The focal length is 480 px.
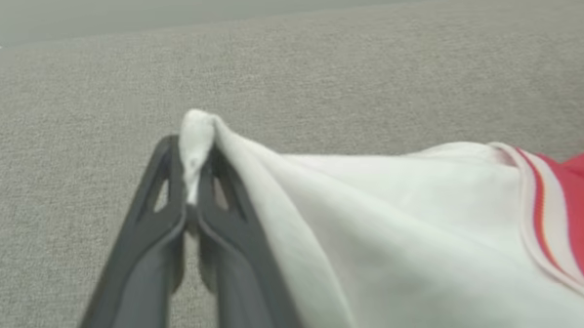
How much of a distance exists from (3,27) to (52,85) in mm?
401

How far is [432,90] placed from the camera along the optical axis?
13.04 inches

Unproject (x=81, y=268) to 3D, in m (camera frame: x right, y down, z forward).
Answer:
(-0.099, 0.051, 0.217)

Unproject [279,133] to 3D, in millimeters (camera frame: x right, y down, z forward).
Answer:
(-8, -19, 292)

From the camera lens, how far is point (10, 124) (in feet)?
0.971

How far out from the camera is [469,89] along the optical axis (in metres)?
0.332

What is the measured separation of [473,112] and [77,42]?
1.063ft

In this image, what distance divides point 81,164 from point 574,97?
0.981 ft

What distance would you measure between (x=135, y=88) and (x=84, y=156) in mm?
76

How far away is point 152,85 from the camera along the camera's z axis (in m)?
0.331

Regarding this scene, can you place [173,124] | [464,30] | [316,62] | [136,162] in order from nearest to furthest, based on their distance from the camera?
1. [136,162]
2. [173,124]
3. [316,62]
4. [464,30]

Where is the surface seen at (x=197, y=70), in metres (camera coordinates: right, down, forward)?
(-0.069, -0.070, 0.348)

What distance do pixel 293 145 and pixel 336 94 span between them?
61mm

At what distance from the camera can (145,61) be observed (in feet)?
1.192

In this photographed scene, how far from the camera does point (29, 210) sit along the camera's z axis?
0.789ft

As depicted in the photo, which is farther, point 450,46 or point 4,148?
point 450,46

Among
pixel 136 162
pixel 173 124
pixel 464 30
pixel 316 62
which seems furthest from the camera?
pixel 464 30

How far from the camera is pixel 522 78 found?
0.344 m

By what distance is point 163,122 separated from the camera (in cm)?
29.8

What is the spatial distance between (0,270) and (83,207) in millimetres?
52

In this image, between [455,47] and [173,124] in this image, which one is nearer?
[173,124]

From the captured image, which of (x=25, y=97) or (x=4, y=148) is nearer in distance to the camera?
(x=4, y=148)

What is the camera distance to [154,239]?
2.92 inches
